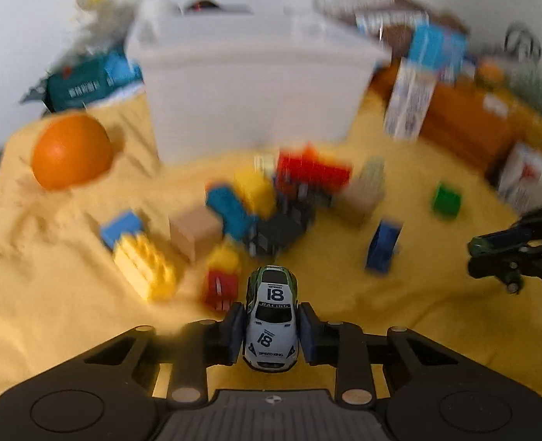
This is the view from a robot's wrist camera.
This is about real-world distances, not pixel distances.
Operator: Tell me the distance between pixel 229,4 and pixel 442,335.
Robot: 29.3 in.
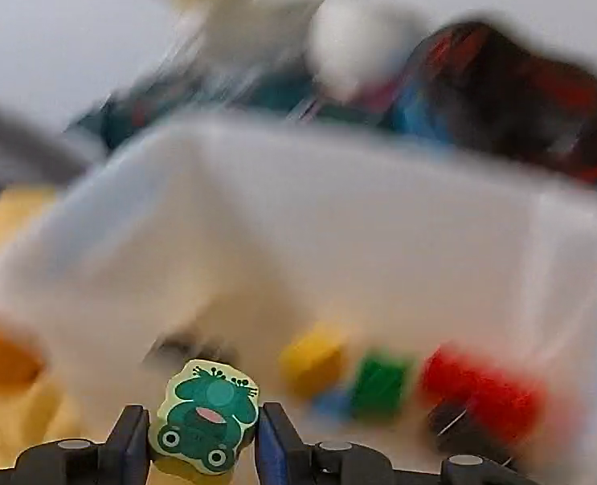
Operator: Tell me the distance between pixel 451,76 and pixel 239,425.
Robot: 17.2 in.
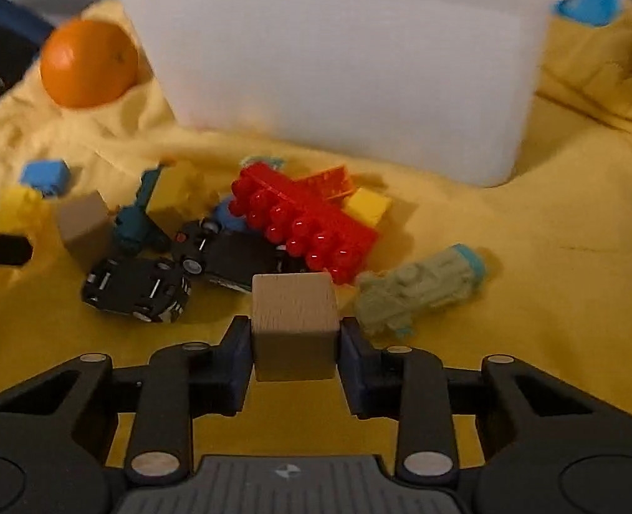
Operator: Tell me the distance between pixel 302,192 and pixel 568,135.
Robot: 7.2 in.
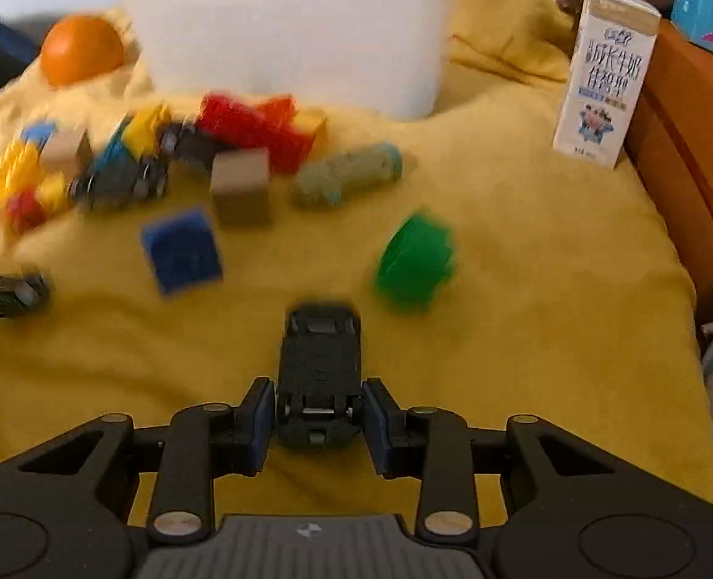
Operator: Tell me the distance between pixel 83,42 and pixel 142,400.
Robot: 13.7 in.
